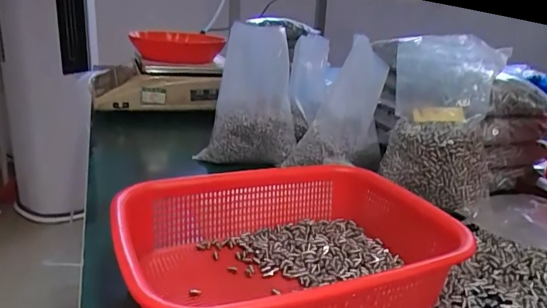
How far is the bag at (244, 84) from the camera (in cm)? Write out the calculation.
Opposite edges: (242, 22), (242, 163)
Real size ~ 22.2 cm
Size in pixels = 163 - 22 = 141 px
Focal length ~ 430 px
Depth = focal length * real size / size in pixels = 430 * 22.2 / 141 = 67.7 cm
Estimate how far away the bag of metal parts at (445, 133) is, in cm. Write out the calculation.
Opposite edges: (447, 35), (447, 211)
Real size ~ 23.3 cm
Size in pixels = 211 - 35 = 176 px
Depth = focal length * real size / size in pixels = 430 * 23.3 / 176 = 56.9 cm
